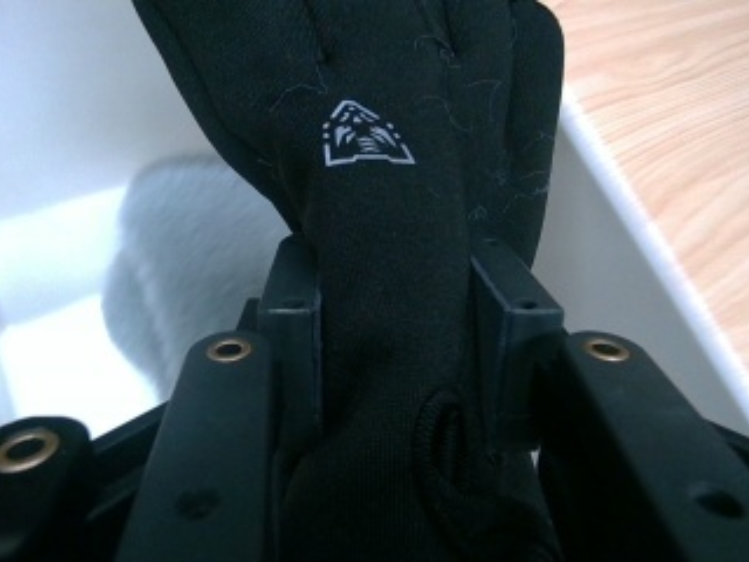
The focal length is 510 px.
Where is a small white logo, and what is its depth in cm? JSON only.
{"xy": [366, 132], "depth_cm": 9.7}
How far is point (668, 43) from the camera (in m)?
0.37
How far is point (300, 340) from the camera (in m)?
0.08
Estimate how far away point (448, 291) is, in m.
0.09
